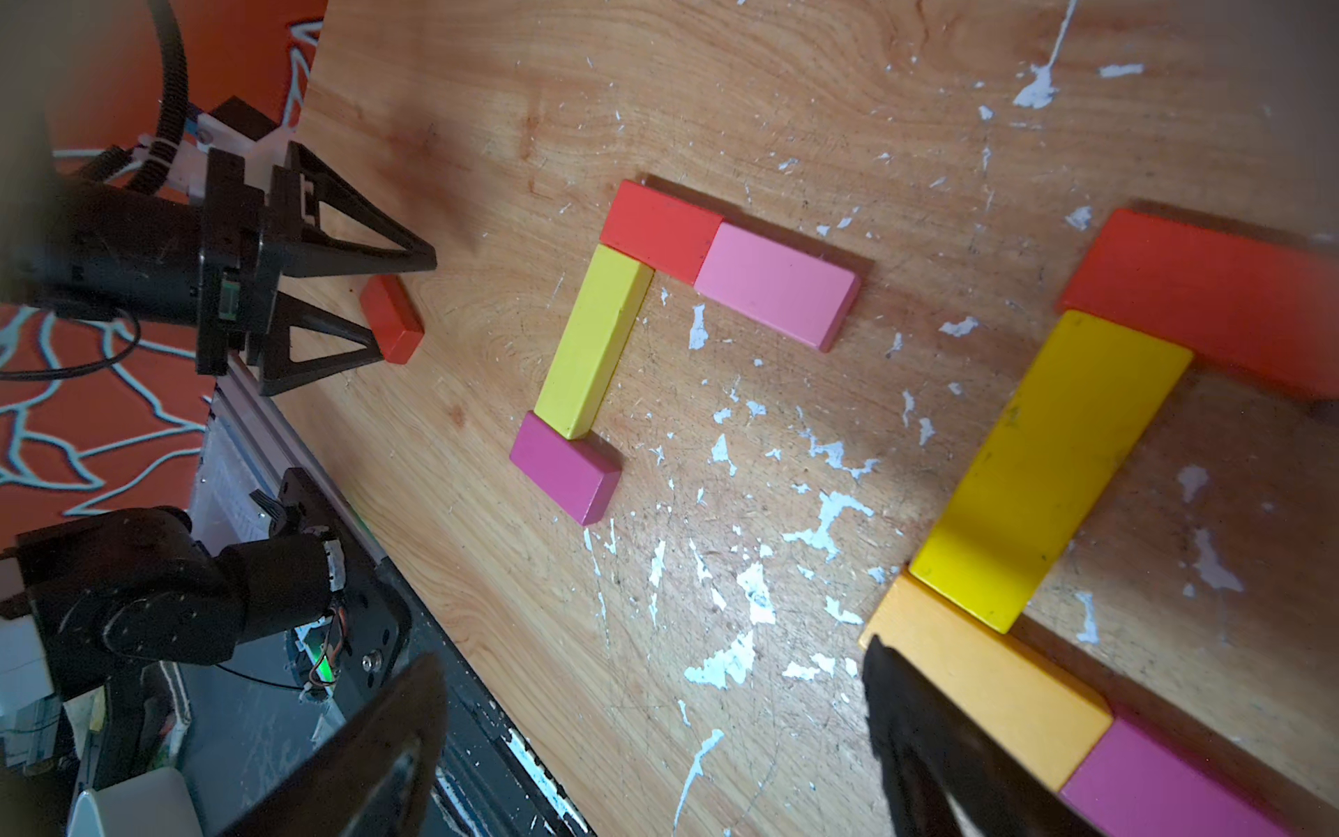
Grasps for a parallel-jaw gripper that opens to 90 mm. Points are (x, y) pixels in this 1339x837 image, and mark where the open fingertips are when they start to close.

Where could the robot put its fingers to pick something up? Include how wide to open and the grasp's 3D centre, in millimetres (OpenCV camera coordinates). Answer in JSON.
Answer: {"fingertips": [[674, 315], [699, 178]], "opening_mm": 60, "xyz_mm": [15, -71, 220]}

